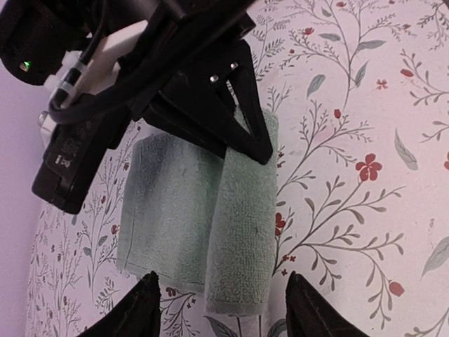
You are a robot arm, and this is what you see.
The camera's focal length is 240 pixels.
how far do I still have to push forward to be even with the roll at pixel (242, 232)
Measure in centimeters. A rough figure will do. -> 4
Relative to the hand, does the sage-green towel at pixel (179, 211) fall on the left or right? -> left
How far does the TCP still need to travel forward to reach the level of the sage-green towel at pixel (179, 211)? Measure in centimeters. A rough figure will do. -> 9
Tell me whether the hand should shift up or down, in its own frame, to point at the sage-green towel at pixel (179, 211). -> down
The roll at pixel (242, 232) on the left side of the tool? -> No.
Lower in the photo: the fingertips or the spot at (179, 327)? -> The spot at (179, 327).
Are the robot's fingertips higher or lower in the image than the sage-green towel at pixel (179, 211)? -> Lower.
